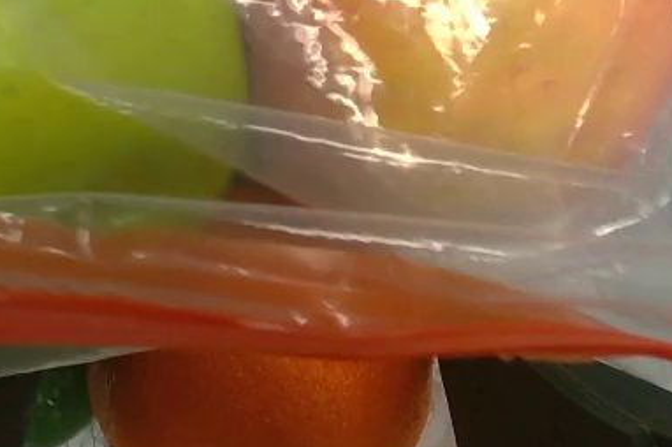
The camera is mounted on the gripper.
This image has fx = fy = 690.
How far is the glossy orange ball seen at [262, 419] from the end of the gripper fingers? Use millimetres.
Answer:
29 millimetres.
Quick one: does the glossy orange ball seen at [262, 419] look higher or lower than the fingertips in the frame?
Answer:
Lower.
